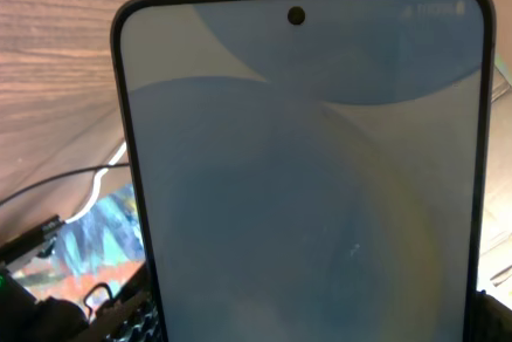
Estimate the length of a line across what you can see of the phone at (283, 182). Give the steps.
Physical size ≈ 7.7 cm
Edges: (133, 182), (484, 182)
Apparent size = 484 − 133 = 351 px
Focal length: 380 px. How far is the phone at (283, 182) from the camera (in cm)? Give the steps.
Distance = focal length × physical size / apparent size = 380 × 7.7 / 351 = 8.3 cm
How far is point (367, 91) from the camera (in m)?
0.077
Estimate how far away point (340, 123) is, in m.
0.079
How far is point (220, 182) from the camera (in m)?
0.084
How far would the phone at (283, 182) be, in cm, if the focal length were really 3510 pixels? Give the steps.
Distance = focal length × physical size / apparent size = 3510 × 7.7 / 351 = 77.0 cm
